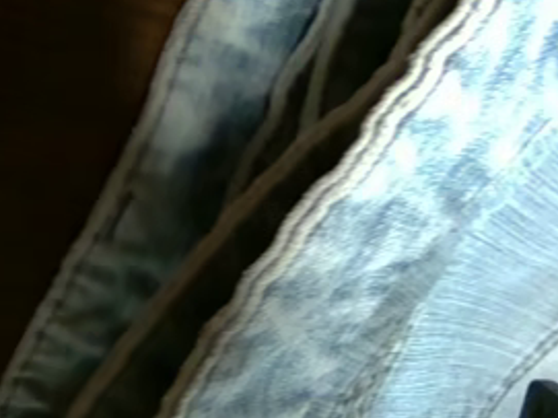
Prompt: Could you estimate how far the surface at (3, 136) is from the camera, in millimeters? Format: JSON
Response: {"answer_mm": 116}

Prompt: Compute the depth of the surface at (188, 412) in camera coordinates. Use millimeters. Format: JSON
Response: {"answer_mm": 96}

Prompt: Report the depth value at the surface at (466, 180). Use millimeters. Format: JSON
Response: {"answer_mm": 108}

